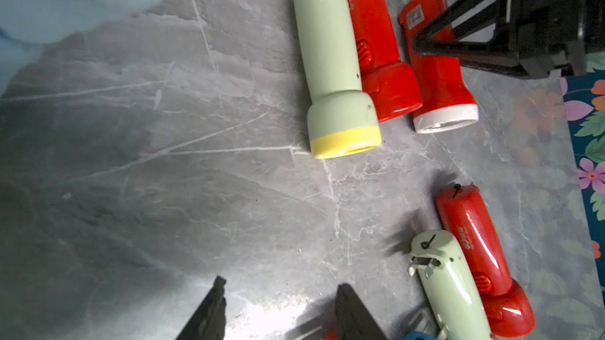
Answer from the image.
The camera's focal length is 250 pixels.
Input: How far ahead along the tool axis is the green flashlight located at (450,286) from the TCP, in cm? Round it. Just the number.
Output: 6
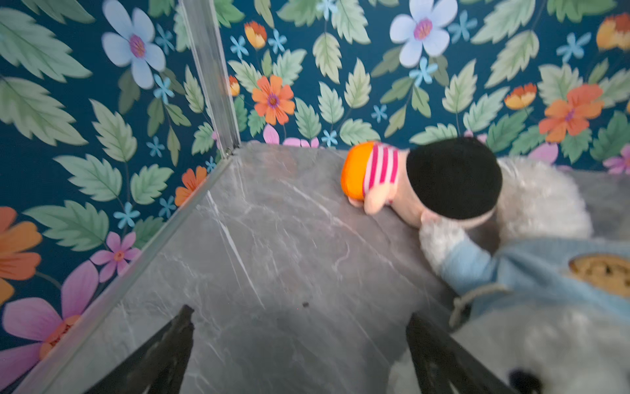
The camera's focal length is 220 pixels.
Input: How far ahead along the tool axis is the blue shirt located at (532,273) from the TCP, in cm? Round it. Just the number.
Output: 4
